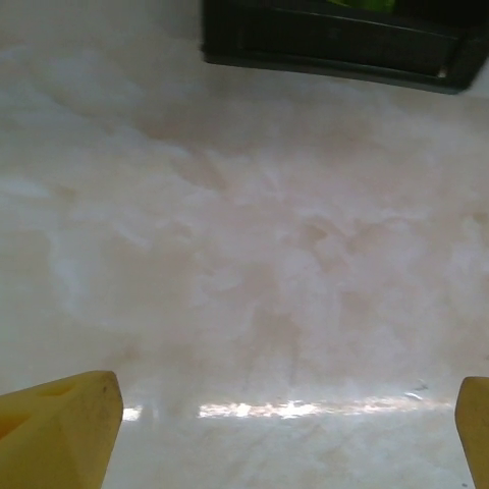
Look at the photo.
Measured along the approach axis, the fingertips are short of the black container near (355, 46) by 0.115 metres.
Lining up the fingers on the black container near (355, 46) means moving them 0.026 metres right and 0.075 metres up.
